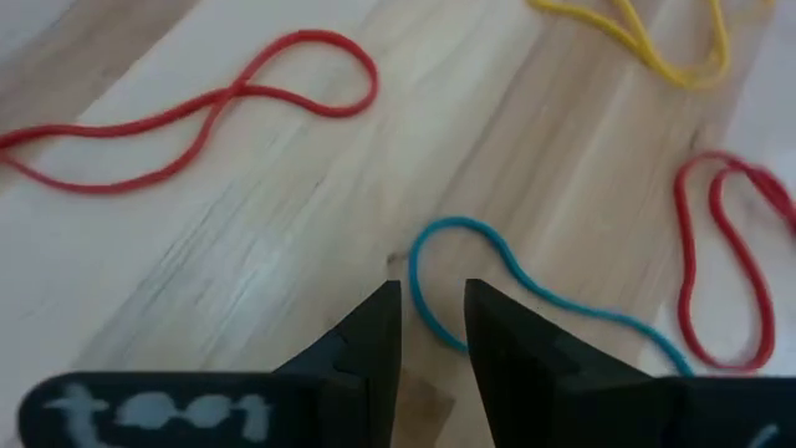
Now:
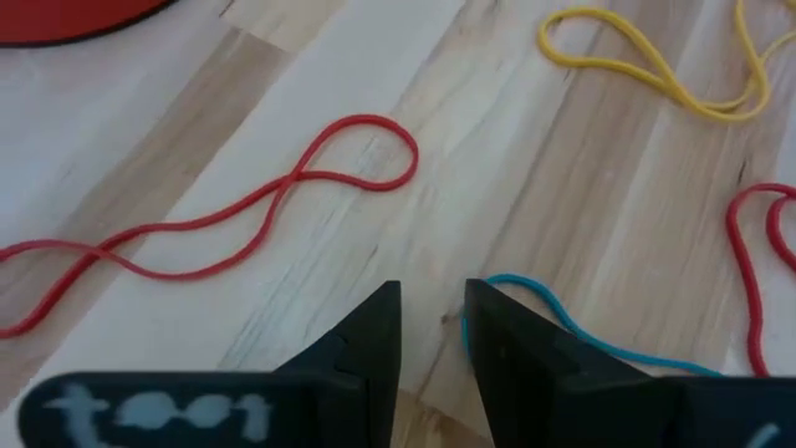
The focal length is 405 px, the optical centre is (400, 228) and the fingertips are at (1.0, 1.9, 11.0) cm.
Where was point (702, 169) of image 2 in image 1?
[659, 131]
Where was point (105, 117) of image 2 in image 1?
out of view
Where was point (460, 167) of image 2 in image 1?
[422, 101]
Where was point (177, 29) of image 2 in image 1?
out of view
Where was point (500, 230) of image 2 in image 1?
[458, 171]
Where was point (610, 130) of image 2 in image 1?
[577, 82]
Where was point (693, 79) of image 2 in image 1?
[663, 40]
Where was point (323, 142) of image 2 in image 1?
[273, 55]
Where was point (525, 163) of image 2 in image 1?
[490, 105]
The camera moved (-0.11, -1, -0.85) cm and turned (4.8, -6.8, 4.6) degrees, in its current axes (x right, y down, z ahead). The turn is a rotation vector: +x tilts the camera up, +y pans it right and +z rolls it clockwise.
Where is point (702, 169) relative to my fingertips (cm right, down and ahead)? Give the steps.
In image 1: (659, 131)
Lens distortion: small
Without the rotation = (659, 131) rotated by (-4.8, 6.8, -4.6) degrees = (718, 136)
Shift in y = 136 - 169 = -33 px
Pixels from centre = 136 - 228 = -92 px
Depth = (focal length × move down - pixels from centre × move ahead) / shift = (405 × (-1) - (-92) × (-0.85)) / (-33) = (-405 - 78.2) / (-33) = -483.2 / (-33) = 14.6 cm
Right of the camera = (x - centre x) × depth / focal length = (702 - 400) × 14.6 / 405 = 10.9 cm
Down from the camera = (y - centre y) × depth / focal length = (169 - 228) × 14.6 / 405 = -2.1 cm
Offset = (right, down, depth) - fingertips = (10.9, -2.1, 14.6) - (1.0, 1.9, 11.0) = (9.9, -4.0, 3.6) cm
Between the fingers? no
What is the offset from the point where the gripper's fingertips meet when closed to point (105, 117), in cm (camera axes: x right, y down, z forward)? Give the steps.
In image 1: out of view, so can't triangulate
Estimated depth ≈ 14.4 cm
Right of the camera ≈ -10.7 cm
Down from the camera ≈ -4.0 cm
Offset = (right, down, depth) - fingertips = (-10.7, -4.0, 14.4) - (1.0, 1.9, 11.0) = (-11.7, -5.9, 3.4) cm
Between the fingers? no
